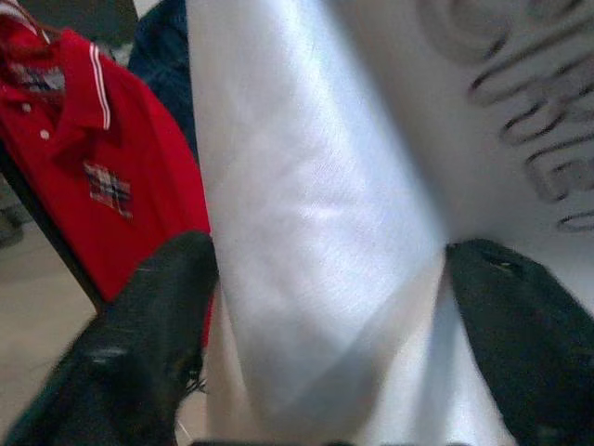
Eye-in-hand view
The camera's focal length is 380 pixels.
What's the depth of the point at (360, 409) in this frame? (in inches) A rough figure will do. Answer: Its depth is about 4 in.
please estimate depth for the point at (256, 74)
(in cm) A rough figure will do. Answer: Depth: 9 cm.
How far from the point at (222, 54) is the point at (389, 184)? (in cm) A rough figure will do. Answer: Roughly 5 cm in a straight line.
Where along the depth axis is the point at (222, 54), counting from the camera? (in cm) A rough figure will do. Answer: It's 9 cm away.
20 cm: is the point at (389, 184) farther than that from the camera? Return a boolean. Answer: False
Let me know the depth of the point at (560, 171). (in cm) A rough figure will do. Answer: Roughly 8 cm from the viewpoint.
